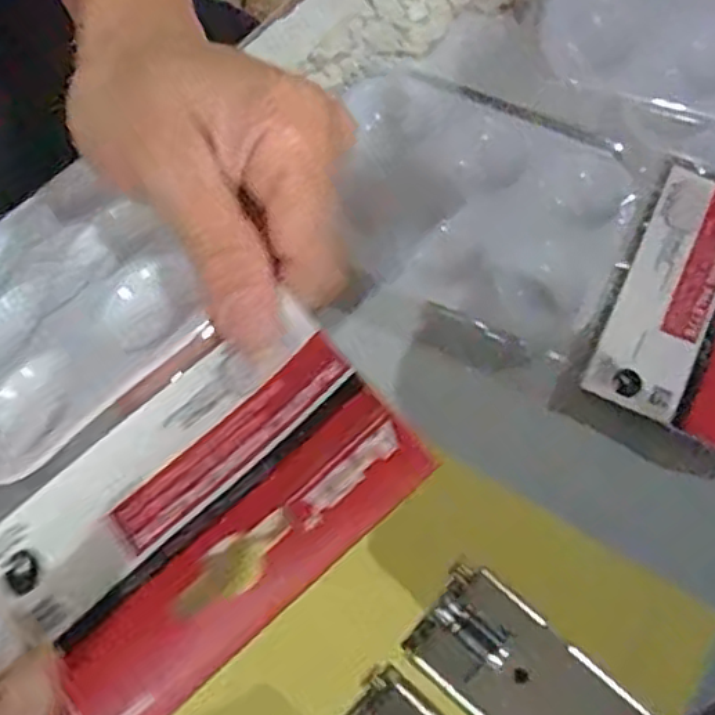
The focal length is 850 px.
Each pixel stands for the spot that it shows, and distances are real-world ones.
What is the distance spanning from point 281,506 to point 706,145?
239 millimetres

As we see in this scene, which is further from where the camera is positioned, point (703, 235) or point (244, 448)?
point (703, 235)

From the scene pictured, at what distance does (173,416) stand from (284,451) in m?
0.033

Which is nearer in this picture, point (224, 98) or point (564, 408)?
point (224, 98)

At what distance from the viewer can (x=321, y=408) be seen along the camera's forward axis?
19.9 cm

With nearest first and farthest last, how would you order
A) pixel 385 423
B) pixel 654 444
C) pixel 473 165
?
1. pixel 385 423
2. pixel 654 444
3. pixel 473 165

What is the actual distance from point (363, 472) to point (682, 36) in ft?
0.817

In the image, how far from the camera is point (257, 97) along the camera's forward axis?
0.714 feet

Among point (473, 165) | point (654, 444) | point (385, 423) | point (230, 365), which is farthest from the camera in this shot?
point (473, 165)

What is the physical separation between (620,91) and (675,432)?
0.140m

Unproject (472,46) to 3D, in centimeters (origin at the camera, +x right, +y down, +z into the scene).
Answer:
(4.9, -13.3, 36.0)

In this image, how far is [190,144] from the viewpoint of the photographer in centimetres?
21.6

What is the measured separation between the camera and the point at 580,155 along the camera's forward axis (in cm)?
33.4

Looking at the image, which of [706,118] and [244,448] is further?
[706,118]

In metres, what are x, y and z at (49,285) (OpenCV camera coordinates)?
(-0.096, -0.022, 0.266)

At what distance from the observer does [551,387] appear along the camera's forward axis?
31.3cm

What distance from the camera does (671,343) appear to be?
1.024 ft

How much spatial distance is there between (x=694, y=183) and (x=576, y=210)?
1.91 inches

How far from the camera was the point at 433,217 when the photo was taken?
1.069 feet

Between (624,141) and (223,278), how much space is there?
0.201 metres

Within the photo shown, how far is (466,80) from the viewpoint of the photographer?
1.163ft

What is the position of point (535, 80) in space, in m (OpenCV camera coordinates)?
(0.075, -0.116, 0.350)

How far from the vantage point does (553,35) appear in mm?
345
